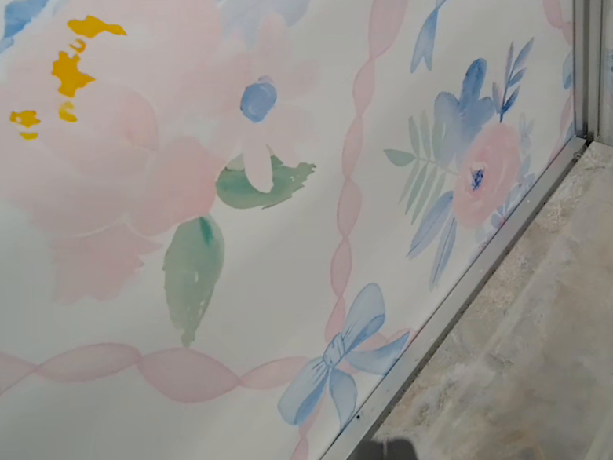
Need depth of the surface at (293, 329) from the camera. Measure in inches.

roughly 19.0 inches

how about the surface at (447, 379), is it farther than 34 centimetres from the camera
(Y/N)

Y

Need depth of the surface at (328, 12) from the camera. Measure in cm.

roughly 39.1 centimetres

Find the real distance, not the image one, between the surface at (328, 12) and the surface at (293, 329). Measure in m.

roughly 0.254 metres

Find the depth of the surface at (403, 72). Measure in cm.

roughly 46.6 centimetres

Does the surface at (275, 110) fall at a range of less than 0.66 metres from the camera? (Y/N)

Y

